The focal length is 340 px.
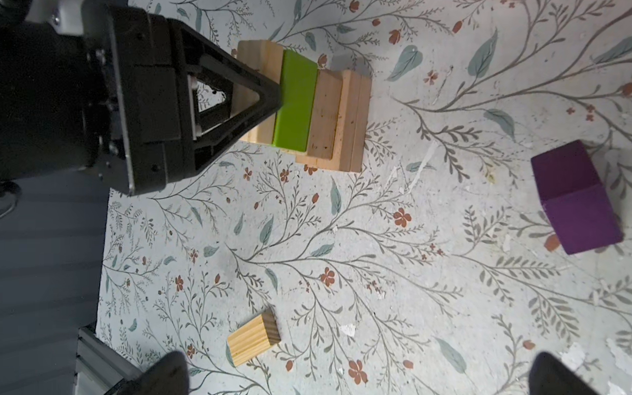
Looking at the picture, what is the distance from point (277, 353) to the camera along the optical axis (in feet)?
1.134

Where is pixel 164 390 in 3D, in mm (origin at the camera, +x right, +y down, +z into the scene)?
(-35, 42, 88)

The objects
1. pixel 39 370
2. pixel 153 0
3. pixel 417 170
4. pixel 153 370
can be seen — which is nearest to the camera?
pixel 153 370

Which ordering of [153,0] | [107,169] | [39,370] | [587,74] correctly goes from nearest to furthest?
1. [107,169]
2. [587,74]
3. [153,0]
4. [39,370]

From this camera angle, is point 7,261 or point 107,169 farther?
point 7,261

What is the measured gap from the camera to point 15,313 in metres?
0.629

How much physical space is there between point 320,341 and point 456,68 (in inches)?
9.43

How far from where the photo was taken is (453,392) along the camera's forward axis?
23.0 centimetres

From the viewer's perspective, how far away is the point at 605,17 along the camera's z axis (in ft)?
0.564

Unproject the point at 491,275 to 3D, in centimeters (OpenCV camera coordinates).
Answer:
(11.5, 4.7, 21.4)

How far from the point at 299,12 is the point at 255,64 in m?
0.160

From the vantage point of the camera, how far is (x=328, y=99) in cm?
25.5

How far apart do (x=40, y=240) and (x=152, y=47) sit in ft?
2.115

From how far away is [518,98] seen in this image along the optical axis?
0.667 ft

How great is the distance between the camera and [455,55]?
0.762ft

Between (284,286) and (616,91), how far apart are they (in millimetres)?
296

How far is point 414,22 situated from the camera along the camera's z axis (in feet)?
0.837

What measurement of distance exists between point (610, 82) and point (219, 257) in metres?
0.388

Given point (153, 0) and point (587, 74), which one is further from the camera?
point (153, 0)

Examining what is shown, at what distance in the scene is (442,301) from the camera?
23.6cm

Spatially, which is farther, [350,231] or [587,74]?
[350,231]

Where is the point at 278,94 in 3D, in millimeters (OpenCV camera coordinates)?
(-22, -60, 212)

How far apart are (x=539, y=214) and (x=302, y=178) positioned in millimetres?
204
